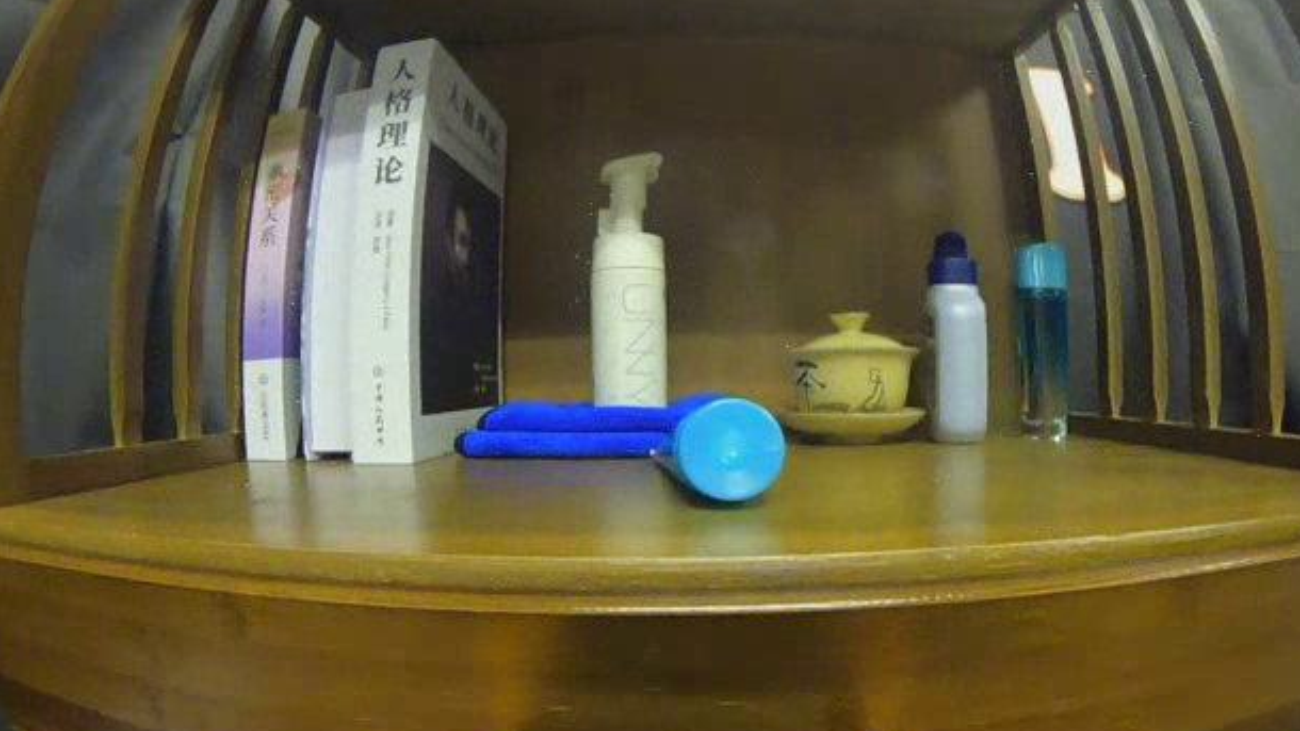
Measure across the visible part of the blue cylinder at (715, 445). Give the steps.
Physical size ~ 3.6 cm
Edges: (673, 427), (778, 474)
Apparent size = sqrt((778 - 673)**2 + (474 - 427)**2) = 115 px
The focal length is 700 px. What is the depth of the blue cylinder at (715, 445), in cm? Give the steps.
Depth = focal length * physical size / apparent size = 700 * 3.6 / 115 = 21.9 cm
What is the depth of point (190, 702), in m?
0.145
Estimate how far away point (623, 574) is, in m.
0.147
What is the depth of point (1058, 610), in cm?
14.2
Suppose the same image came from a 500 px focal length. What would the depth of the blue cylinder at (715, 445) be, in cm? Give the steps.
Depth = focal length * physical size / apparent size = 500 * 3.6 / 115 = 15.7 cm
